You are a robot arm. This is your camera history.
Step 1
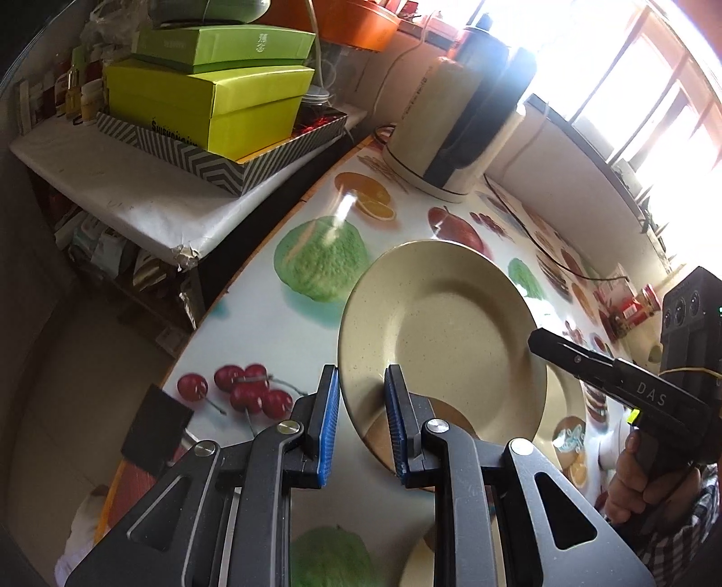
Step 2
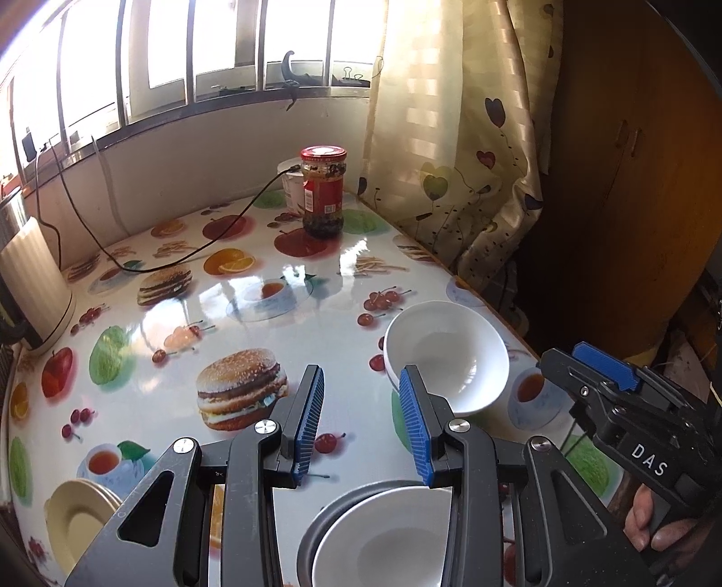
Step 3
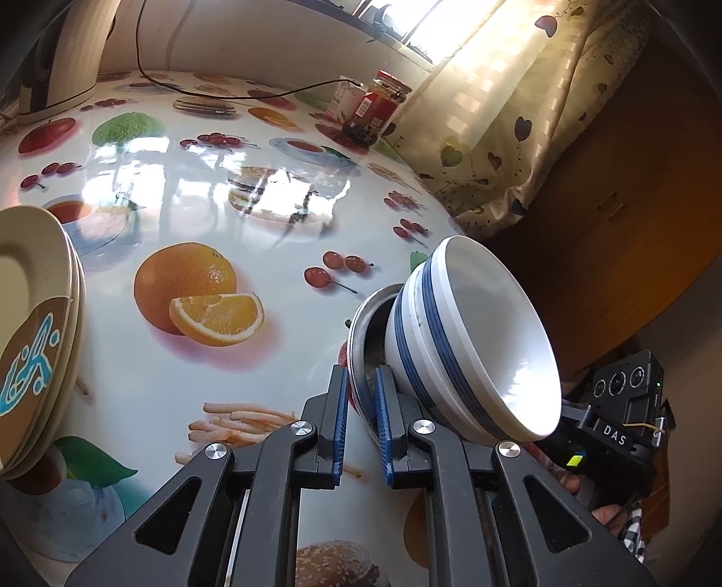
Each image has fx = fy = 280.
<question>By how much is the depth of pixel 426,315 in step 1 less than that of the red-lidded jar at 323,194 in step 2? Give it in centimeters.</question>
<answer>21.8 centimetres.</answer>
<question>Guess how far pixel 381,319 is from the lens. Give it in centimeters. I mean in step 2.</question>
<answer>31.2 centimetres.</answer>
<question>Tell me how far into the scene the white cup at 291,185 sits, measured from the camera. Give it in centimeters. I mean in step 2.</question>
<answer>42.1 centimetres.</answer>
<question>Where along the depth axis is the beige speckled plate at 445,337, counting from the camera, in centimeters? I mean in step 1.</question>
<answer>15.2 centimetres.</answer>
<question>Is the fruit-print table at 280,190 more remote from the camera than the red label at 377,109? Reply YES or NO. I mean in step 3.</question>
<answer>NO.</answer>
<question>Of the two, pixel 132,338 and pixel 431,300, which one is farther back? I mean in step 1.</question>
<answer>Pixel 132,338.</answer>
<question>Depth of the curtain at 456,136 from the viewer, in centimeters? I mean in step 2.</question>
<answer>41.4 centimetres.</answer>
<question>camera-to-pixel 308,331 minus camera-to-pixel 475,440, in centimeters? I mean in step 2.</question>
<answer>22.6 centimetres.</answer>
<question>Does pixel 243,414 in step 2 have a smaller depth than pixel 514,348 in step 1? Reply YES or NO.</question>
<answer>NO.</answer>
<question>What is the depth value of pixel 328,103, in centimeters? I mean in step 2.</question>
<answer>47.0 centimetres.</answer>
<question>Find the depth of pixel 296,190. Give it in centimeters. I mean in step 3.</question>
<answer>24.1 centimetres.</answer>
